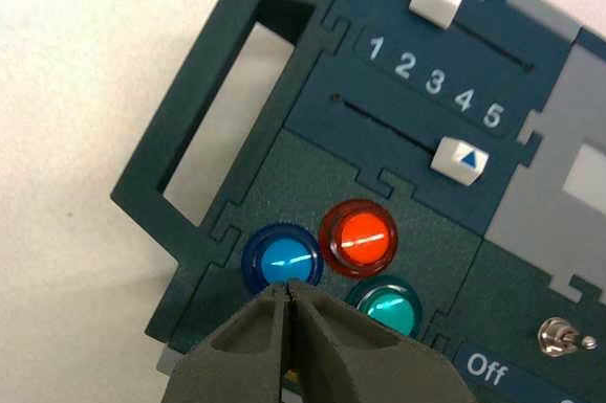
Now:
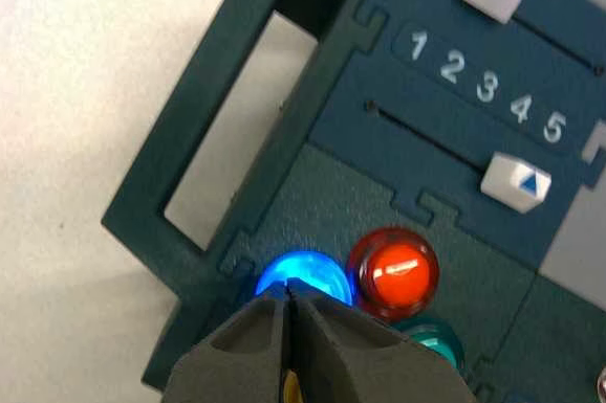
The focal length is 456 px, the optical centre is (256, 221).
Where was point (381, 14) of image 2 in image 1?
[343, 22]
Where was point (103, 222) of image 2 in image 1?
[112, 196]
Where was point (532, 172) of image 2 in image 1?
[472, 150]
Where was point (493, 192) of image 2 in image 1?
[441, 168]
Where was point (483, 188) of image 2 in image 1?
[433, 166]
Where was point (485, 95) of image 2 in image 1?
[434, 89]
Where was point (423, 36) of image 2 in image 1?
[379, 39]
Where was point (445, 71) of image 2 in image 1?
[399, 69]
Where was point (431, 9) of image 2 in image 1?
[385, 18]
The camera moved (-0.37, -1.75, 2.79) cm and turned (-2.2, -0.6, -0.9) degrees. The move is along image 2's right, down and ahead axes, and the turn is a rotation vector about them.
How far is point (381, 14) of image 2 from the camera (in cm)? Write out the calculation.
Match in image 1: (343, 22)
Lens distortion: small
Without the rotation = (343, 22) rotated by (2.2, 0.6, 0.9) degrees = (353, 2)
Parallax in x = 353 - 381 = -28 px
Pixels from centre = 353 - 256 = 97 px
Depth = (focal length * move right - pixels from centre * move ahead) / parallax = (456 * (-0.37) - 97 * 2.79) / (-28) = (-168.72 - 270.63) / (-28) = -439.35 / (-28) = 15.7 cm
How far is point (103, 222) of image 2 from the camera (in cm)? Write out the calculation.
Match in image 1: (112, 196)
Lens distortion: small
Without the rotation = (112, 196) rotated by (2.2, 0.6, 0.9) degrees = (117, 176)
Parallax in y = 176 - 222 = -46 px
Pixels from centre = 176 - 221 = -45 px
Depth = (focal length * move down - pixels from centre * move ahead) / parallax = (456 * (-1.75) - (-45) * 2.79) / (-46) = (-798 - (-125.55)) / (-46) = -672.45 / (-46) = 14.6 cm
